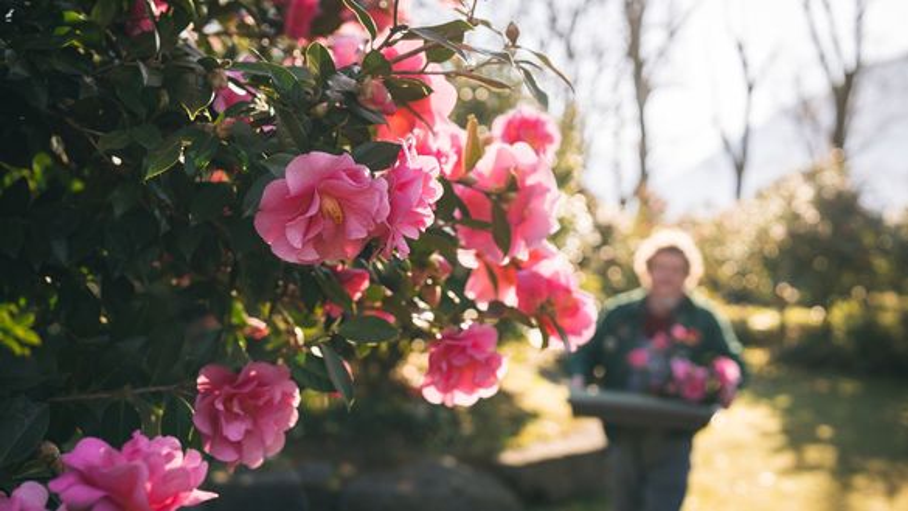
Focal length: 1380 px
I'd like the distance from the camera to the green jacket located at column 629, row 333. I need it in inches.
Close to 158.7 inches.
